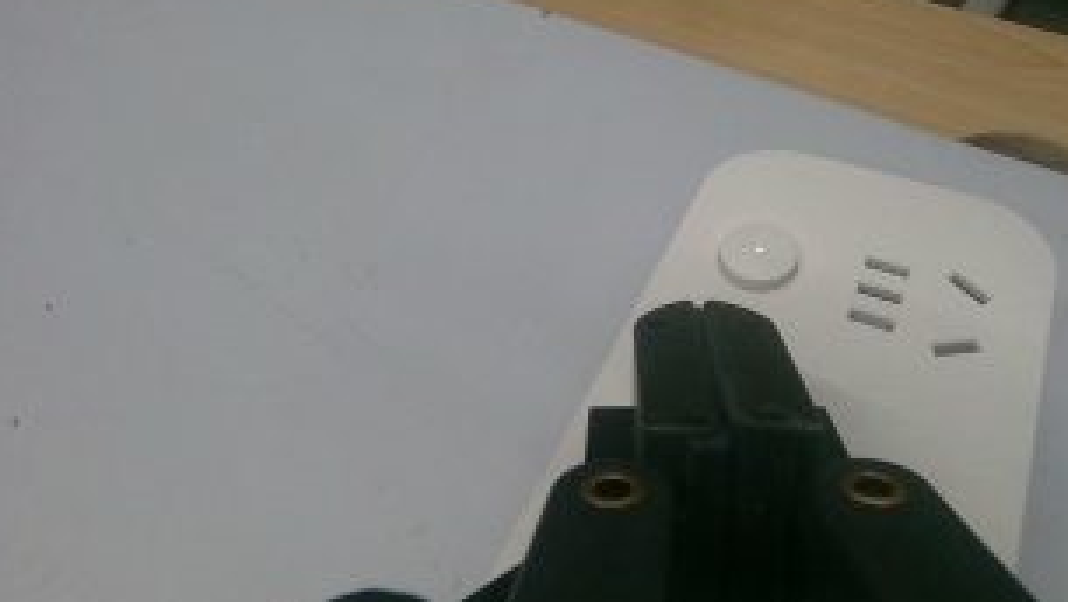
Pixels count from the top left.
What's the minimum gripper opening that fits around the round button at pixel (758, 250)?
A gripper closing on the round button at pixel (758, 250) needs an opening of about 14 mm.
